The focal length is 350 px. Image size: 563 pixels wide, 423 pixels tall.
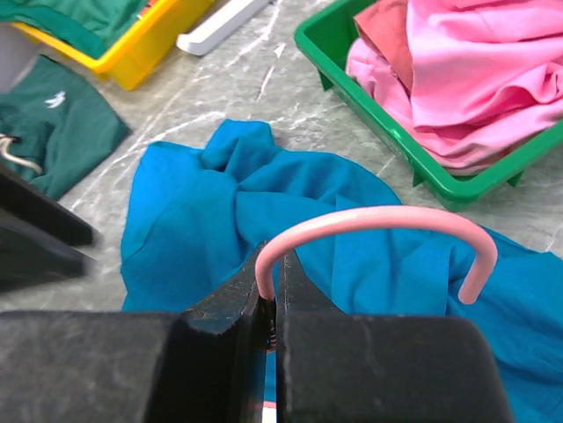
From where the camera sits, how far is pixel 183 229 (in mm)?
275

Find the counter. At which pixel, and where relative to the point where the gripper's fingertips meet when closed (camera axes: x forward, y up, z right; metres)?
(264, 97), offset (0.261, 0.152, -0.023)

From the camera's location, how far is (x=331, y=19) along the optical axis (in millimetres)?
352

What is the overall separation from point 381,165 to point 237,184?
0.14 meters

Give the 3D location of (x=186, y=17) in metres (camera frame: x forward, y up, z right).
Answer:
(0.496, 0.279, -0.147)

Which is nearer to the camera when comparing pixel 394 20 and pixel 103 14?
pixel 394 20

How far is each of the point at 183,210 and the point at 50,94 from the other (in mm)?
416

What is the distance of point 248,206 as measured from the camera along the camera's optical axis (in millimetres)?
262

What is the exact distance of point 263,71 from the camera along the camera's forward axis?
0.43 metres

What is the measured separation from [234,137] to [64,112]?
337 mm

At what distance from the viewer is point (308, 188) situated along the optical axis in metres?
0.28

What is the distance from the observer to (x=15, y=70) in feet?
2.13

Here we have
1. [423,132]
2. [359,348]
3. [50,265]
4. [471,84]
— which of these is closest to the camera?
[359,348]

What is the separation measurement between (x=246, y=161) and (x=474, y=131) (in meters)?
0.19

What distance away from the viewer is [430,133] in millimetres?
293

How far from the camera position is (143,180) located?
1.044 feet

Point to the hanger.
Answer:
(378, 217)

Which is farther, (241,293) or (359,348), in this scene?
(241,293)

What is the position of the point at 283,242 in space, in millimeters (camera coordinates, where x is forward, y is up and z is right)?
(87, -8, -1)
